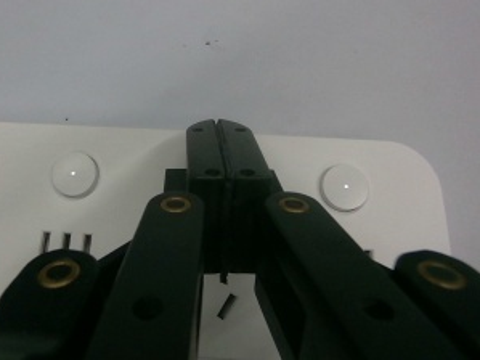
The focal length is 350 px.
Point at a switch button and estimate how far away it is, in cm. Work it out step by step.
Position in the image: (74, 174)
Opposite edges: (52, 175), (97, 175)
Size in the image = 97 - 52 = 45 px
Real size ≈ 1.4 cm
Distance = focal length * real size / size in the image = 350 * 1.4 / 45 = 10.9 cm
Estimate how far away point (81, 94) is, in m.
0.16
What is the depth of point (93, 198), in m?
0.11
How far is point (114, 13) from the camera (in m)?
0.17
